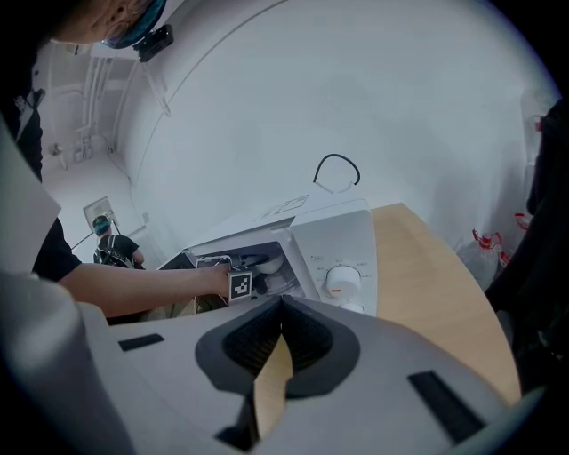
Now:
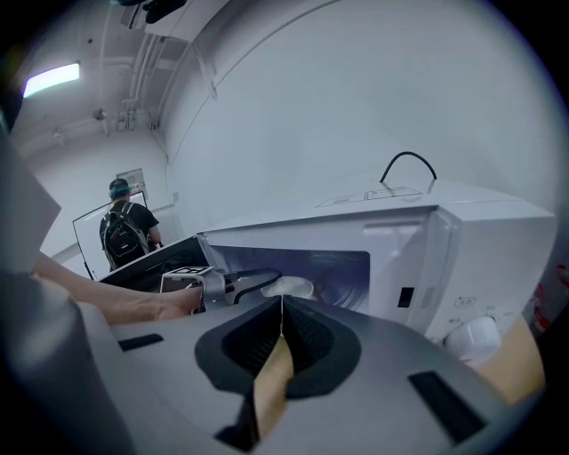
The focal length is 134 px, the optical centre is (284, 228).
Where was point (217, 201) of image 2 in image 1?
[188, 214]
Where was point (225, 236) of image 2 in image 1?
[203, 248]
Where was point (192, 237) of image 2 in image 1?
[181, 253]
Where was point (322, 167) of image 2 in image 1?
[275, 170]
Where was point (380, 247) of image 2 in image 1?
[281, 238]
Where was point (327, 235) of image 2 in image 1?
[257, 236]
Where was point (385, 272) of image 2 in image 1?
[289, 250]
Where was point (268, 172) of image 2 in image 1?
[231, 181]
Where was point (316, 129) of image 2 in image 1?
[265, 136]
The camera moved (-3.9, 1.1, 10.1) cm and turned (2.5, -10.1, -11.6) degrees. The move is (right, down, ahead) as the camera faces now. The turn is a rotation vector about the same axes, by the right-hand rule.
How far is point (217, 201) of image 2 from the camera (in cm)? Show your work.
In image 1: (188, 214)
Lens distortion: too large to triangulate
Depth by eye ≈ 111.4 cm
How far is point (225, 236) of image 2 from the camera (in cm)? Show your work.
In image 1: (203, 248)
Lens distortion: too large to triangulate
Depth by eye ≈ 18.6 cm
